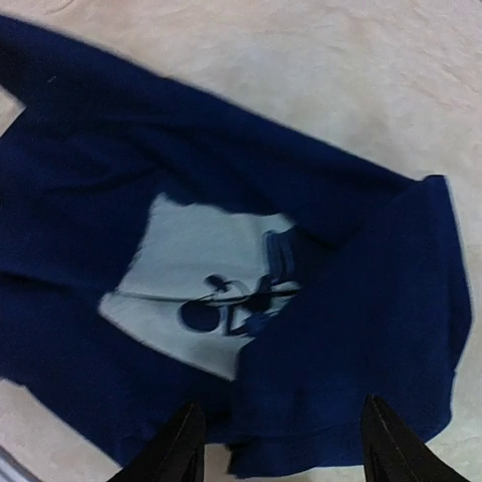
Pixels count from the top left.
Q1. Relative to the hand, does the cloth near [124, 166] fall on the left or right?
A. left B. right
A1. A

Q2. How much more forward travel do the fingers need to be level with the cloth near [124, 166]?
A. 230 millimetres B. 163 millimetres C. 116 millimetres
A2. B

